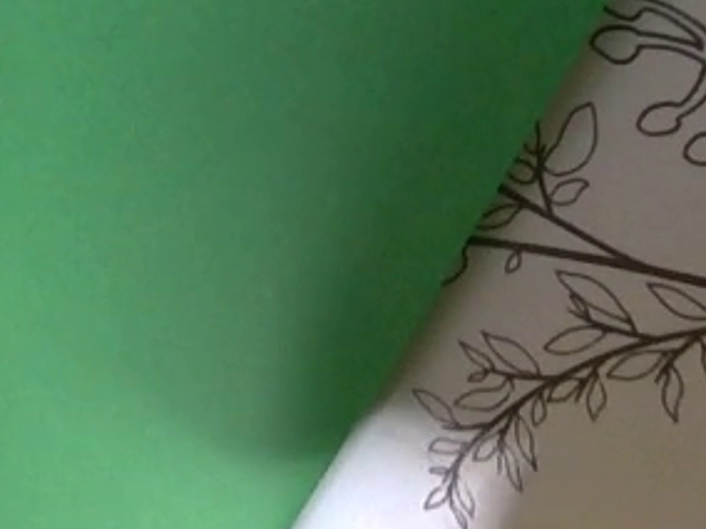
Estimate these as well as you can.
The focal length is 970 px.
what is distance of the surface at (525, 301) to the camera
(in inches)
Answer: Approx. 4in.
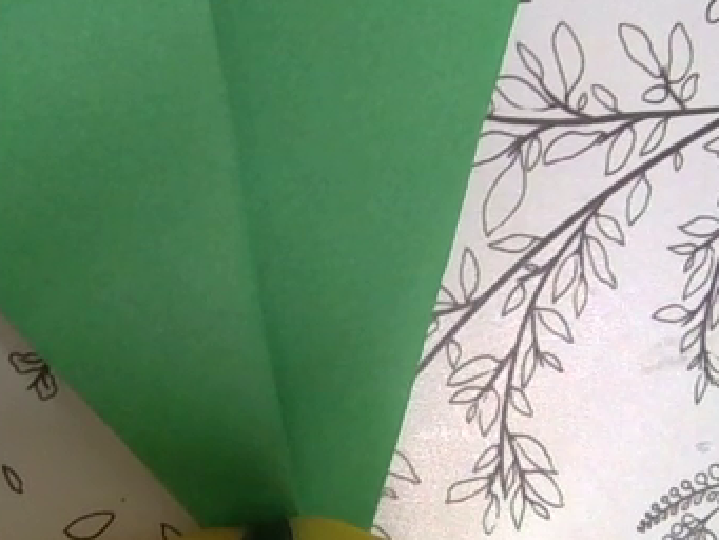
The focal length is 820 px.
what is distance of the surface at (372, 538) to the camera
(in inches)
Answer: Approx. 3in.
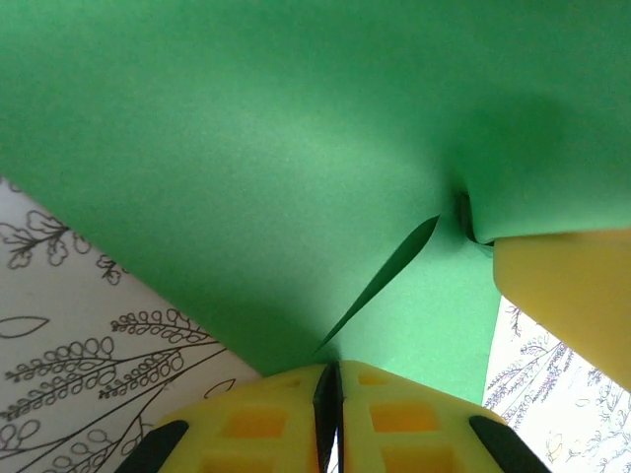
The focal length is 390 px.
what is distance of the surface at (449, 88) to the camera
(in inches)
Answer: Approx. 3in.
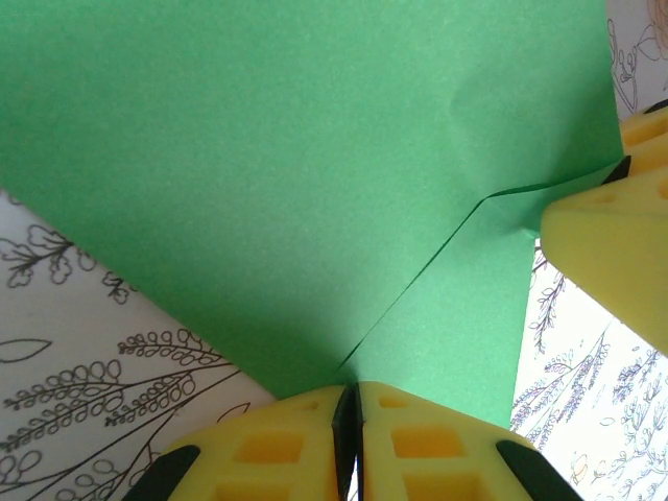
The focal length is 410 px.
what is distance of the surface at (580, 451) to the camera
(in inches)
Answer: Approx. 6in.
